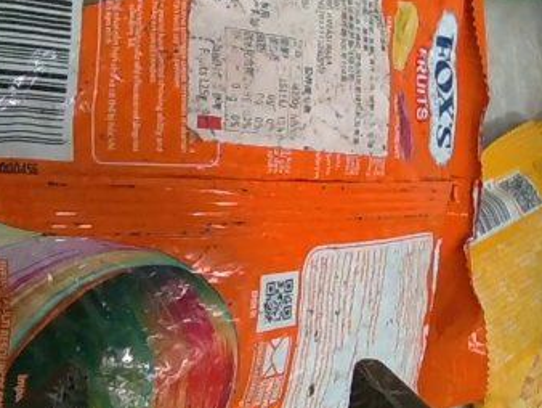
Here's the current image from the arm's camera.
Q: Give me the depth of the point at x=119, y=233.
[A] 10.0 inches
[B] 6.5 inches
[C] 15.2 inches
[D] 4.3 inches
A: D
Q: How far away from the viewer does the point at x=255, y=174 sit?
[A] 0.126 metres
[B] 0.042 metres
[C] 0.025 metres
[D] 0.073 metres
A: A
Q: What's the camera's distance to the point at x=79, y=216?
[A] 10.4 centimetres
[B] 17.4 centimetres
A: A
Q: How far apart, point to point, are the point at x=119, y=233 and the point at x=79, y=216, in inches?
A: 0.3 inches
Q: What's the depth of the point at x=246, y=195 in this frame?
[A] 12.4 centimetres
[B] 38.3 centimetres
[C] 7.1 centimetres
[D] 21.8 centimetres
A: A
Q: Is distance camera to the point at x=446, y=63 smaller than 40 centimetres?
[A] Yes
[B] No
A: A
